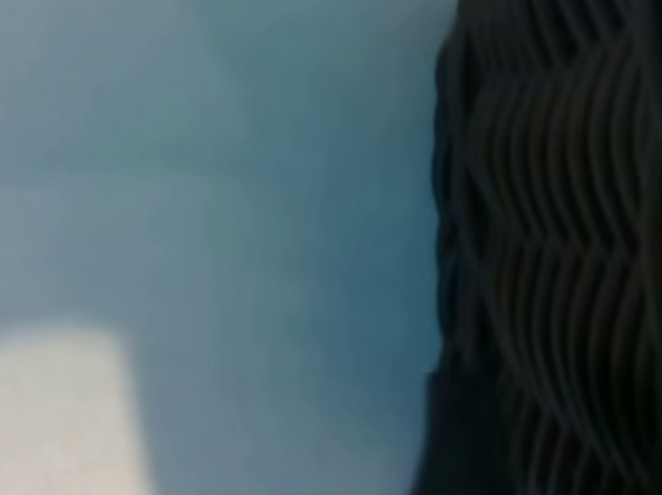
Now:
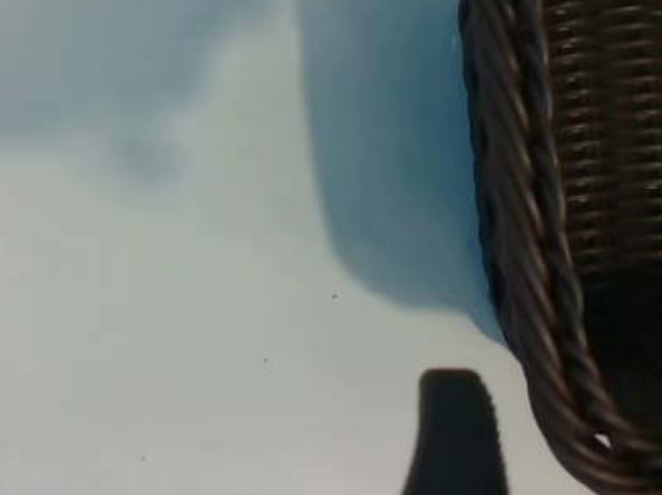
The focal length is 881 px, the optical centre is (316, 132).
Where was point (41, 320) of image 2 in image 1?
out of view
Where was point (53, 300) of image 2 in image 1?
out of view
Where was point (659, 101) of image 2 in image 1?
out of view
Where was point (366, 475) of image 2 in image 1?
out of view
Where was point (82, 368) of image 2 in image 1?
out of view
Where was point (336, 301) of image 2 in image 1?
out of view
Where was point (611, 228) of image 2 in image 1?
out of view
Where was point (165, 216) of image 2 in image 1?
out of view
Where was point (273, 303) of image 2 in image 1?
out of view
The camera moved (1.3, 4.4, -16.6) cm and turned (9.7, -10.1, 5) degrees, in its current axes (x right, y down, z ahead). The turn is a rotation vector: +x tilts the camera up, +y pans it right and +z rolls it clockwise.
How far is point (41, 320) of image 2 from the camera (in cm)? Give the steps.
Same point in image 1: out of view, so can't triangulate
Depth ~ 18.6 cm
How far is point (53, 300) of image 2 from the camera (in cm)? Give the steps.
Same point in image 1: out of view, so can't triangulate
Depth ~ 18.7 cm
